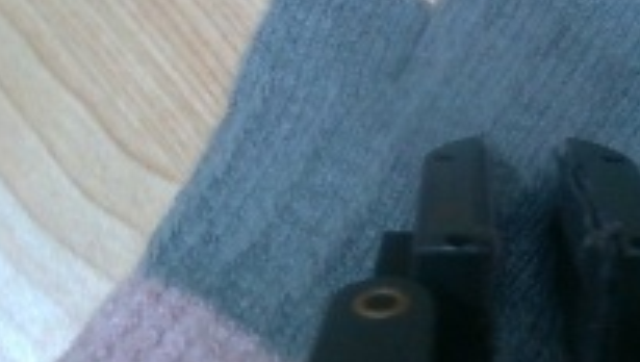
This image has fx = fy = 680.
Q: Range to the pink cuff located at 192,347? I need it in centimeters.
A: 9.9 cm
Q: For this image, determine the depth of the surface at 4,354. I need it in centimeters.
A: 12.3 cm
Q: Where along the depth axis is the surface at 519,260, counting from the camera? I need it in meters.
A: 0.091 m
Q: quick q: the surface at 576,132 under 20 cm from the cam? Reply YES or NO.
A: YES
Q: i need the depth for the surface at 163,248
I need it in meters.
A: 0.122 m
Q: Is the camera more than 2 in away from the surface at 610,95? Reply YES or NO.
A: YES
